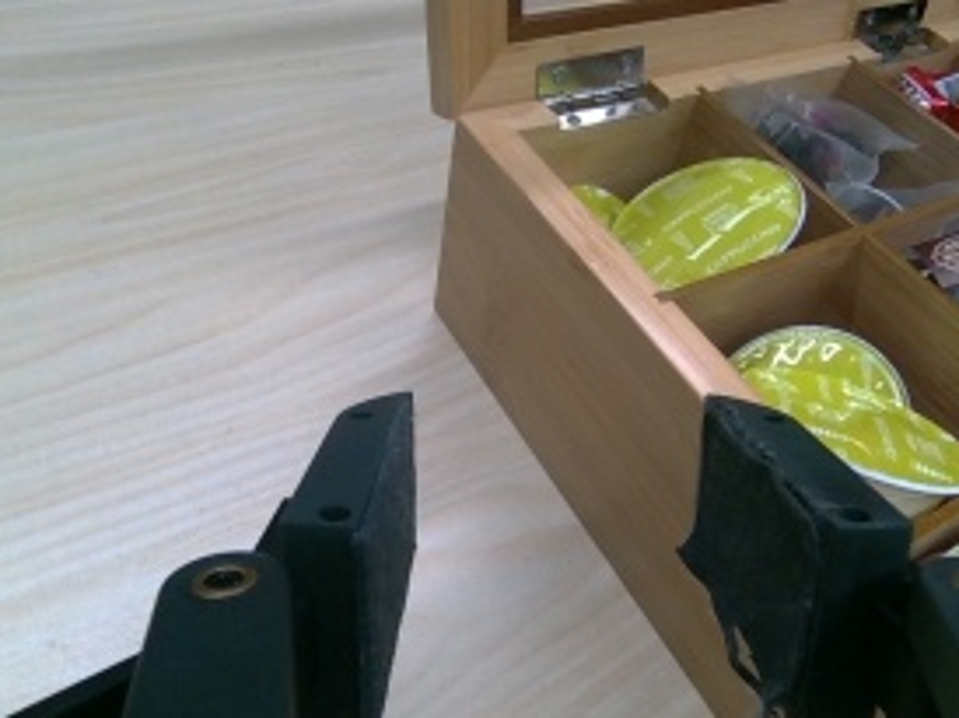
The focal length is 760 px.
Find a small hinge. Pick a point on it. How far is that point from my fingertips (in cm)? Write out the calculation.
Where the fingertips would meet: pixel (558, 471), depth ≈ 11.4 cm
Small hinge: pixel (593, 89), depth ≈ 22.2 cm
Forward = object depth - fingertip depth = 22.2 - 11.4 = 10.8 cm
Right of the fingertips ≈ 2.0 cm
Down from the fingertips ≈ -10.5 cm
Total distance = sqrt(forward^2 + right^2 + down^2) = sqrt(10.8^2 + 2.0^2 + (-10.5)^2) = 15.2 cm
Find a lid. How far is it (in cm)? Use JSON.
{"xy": [491, 36], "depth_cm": 20.0}
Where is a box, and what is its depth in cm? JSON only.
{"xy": [600, 348], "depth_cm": 18.1}
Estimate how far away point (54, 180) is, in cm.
27.7
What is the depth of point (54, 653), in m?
0.178
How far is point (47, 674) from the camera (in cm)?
17.5
